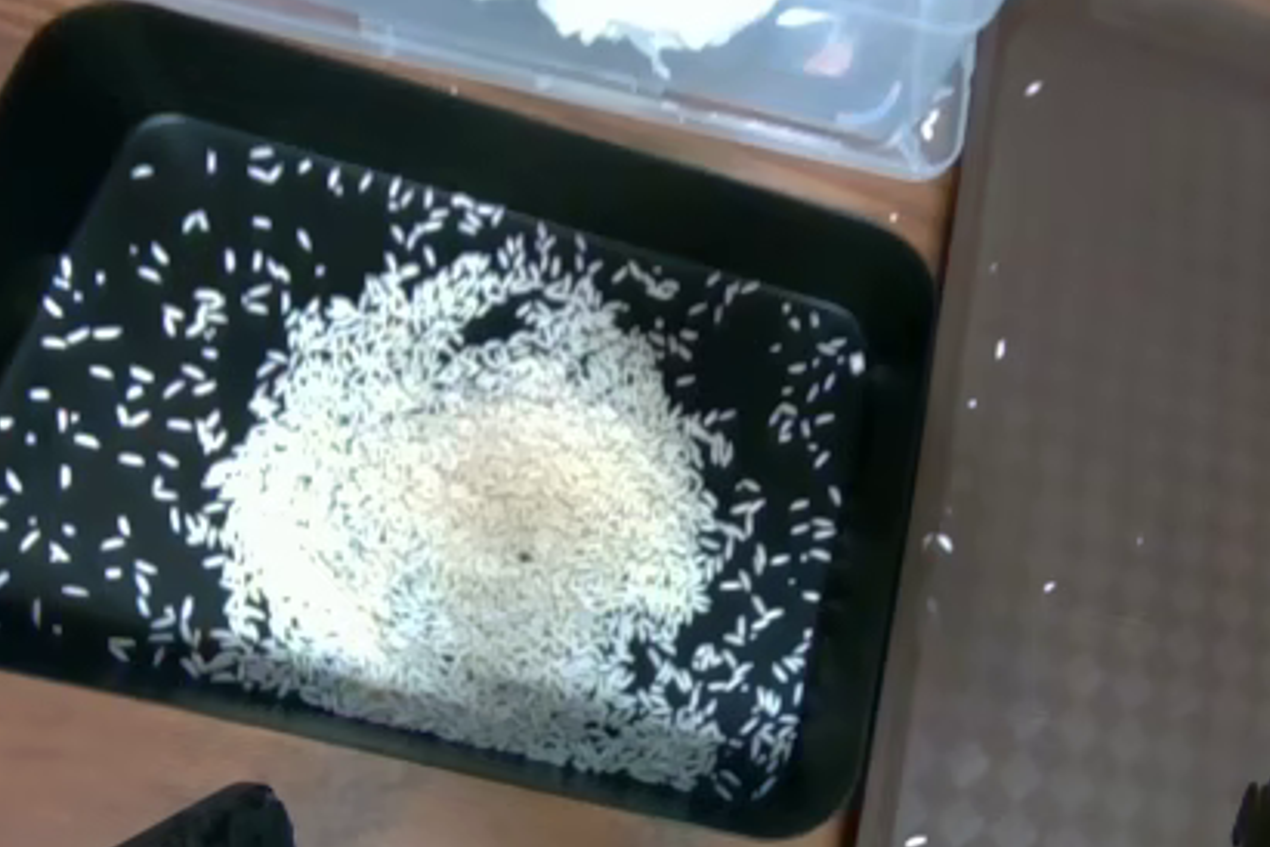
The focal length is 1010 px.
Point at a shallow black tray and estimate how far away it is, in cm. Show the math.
Location: (125, 63)
Edge pixels: (291, 730), (433, 93)
Span in pixels = √((433 − 291)² + (730 − 93)²) = 653 px
Physical span ≈ 19.2 cm
Depth = focal length × physical span ÷ span in pixels = 1010 × 19.2 ÷ 653 = 29.7 cm
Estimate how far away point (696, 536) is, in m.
0.314
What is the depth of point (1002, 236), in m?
0.370
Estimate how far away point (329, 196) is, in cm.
32.2
